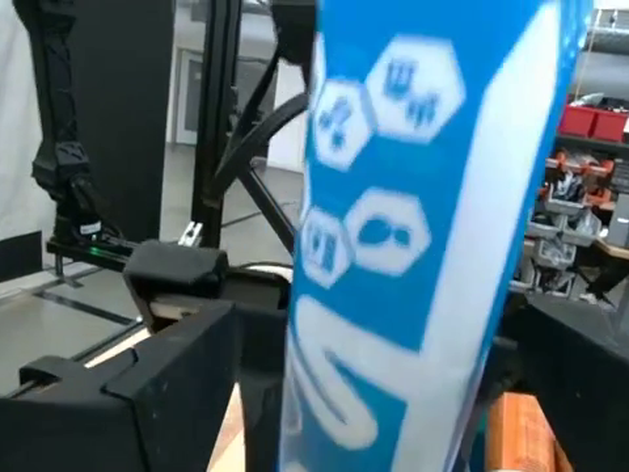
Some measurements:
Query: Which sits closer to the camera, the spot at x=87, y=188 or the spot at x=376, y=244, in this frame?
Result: the spot at x=376, y=244
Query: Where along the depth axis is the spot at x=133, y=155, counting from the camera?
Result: 260.2 centimeters
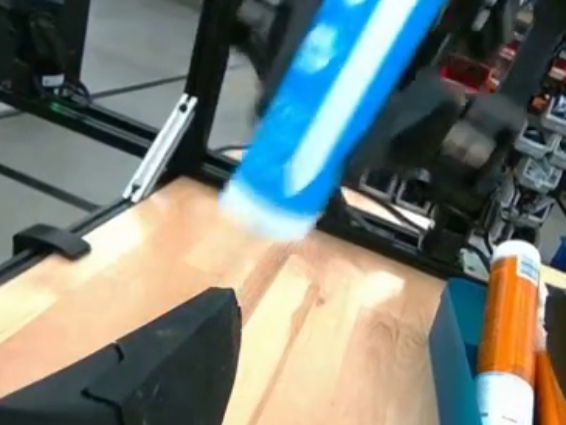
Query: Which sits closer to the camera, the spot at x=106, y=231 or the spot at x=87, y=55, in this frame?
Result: the spot at x=106, y=231
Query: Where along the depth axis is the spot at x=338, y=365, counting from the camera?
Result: 44.2 centimeters
